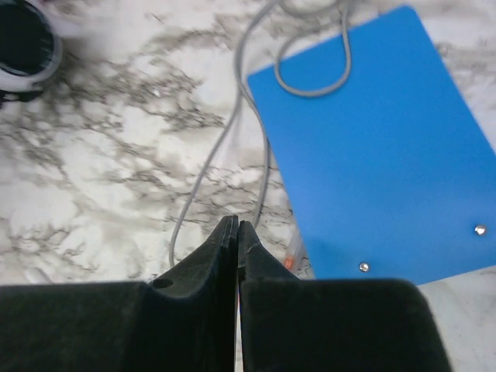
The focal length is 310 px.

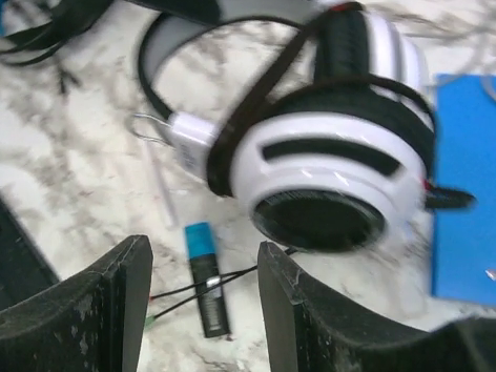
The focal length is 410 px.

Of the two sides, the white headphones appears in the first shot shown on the left.
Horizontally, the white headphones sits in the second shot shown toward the right.
